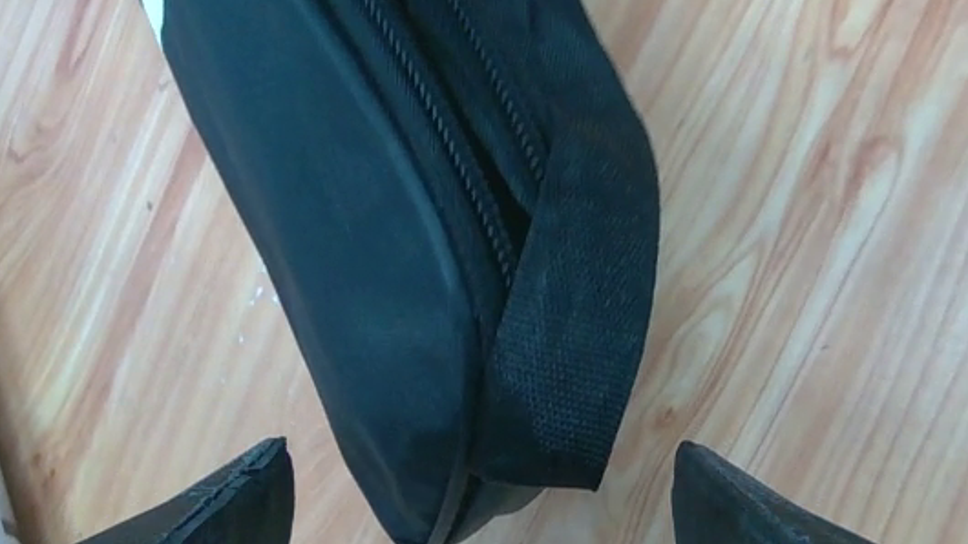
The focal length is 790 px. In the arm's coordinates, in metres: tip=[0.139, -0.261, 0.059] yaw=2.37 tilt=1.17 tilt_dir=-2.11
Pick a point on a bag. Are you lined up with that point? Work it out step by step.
Bag: pixel (419, 125)
Going straight down, the gripper lands at: (481, 458)
Gap right in the image ≈ 0.002 m
Gap up in the image ≈ 0.055 m
Image right, in the arm's axes = (cos(yaw), sin(yaw)) = (cos(2.37), sin(2.37)) = (-0.717, 0.697)
Image up, in the arm's axes = (-sin(yaw), cos(yaw)) = (-0.697, -0.717)
Move = gap right · image right + gap up · image up = 0.002 · (-0.717, 0.697) + 0.055 · (-0.697, -0.717) = (-0.040, -0.038) m
Target = tip + move = (0.139, -0.261) + (-0.040, -0.038) = (0.099, -0.299) m
Length of the move = √((-0.040)² + (-0.038)²) = 0.055 m
Lined up (within 0.02 m)? 0.055 ≥ 0.02, so no
